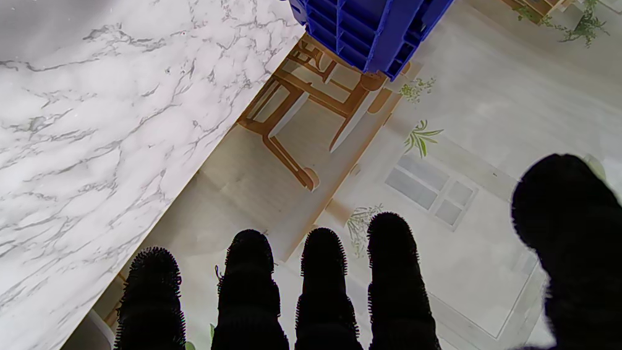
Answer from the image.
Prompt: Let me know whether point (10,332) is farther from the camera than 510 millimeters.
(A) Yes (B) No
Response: B

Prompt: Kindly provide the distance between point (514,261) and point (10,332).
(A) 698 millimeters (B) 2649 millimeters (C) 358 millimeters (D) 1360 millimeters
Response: A

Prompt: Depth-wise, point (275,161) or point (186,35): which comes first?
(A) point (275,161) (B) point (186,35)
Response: B

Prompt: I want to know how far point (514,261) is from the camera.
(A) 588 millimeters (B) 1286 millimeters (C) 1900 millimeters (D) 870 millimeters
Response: A

